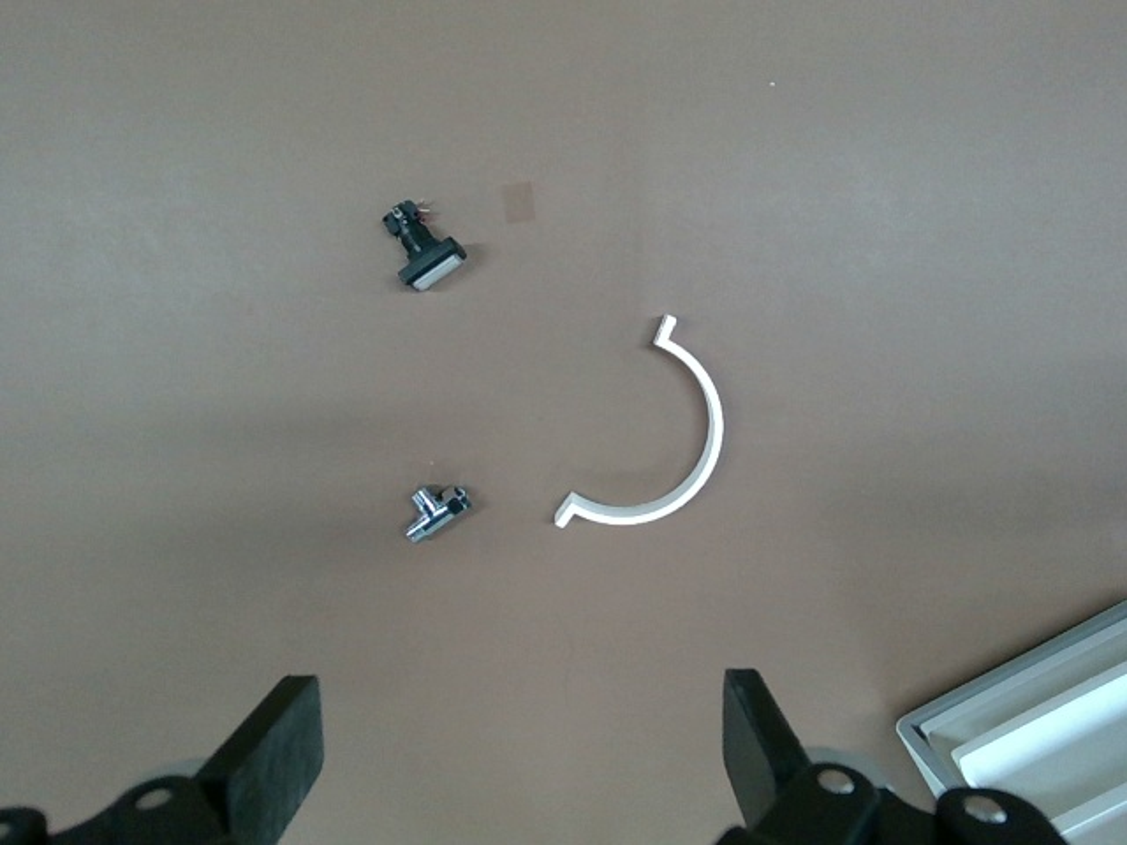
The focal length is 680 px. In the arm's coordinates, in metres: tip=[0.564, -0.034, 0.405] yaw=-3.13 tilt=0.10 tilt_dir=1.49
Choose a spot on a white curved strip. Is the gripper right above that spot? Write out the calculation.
White curved strip: pixel (576, 506)
Where the gripper would land: (561, 410)
Error right in the image ~ 0.012 m
Error up in the image ~ -0.078 m
Image right, in the arm's axes = (cos(yaw), sin(yaw)) = (cos(-3.13), sin(-3.13)) = (-1.000, -0.012)
Image up, in the arm's axes = (-sin(yaw), cos(yaw)) = (0.012, -1.000)
Move = error right * image right + error up * image up = 0.012 * (-1.000, -0.012) + (-0.078) * (0.012, -1.000) = (-0.013, 0.078) m
New position = tip + move = (0.564, -0.034) + (-0.013, 0.078) = (0.551, 0.044) m
Distance to move = sqrt((-0.013)**2 + 0.078**2) = 0.079 m
Lined up (within 0.02 m)? 0.079 >= 0.02, so no
